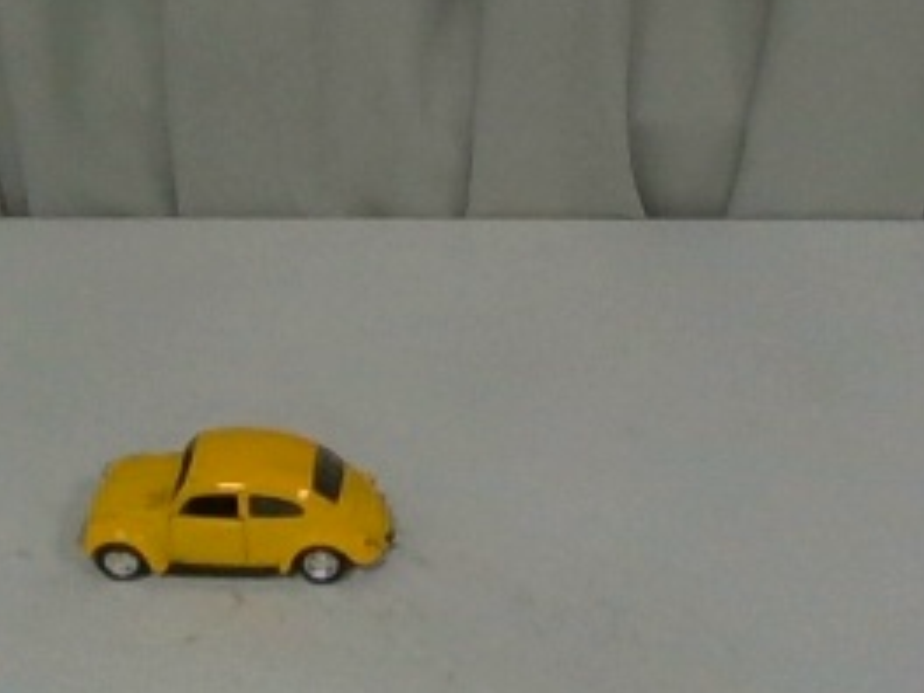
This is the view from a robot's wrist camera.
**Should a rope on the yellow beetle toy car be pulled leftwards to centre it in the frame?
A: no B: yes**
A

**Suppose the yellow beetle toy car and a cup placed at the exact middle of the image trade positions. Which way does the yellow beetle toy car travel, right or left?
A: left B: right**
B

